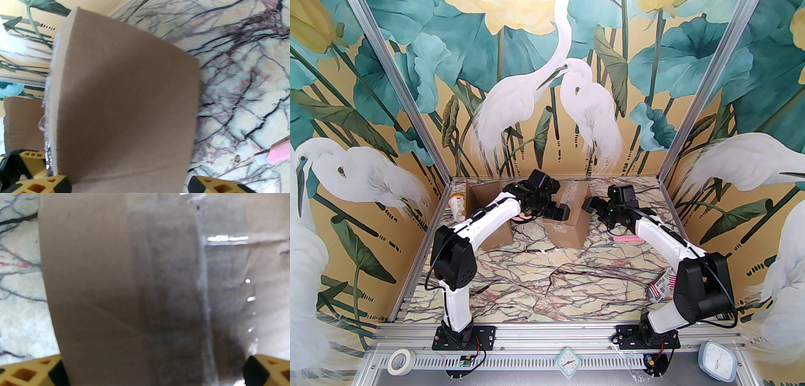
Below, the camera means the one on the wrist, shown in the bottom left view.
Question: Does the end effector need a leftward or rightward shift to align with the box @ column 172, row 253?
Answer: right

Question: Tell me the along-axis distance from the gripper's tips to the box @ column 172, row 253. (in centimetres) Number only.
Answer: 1.7

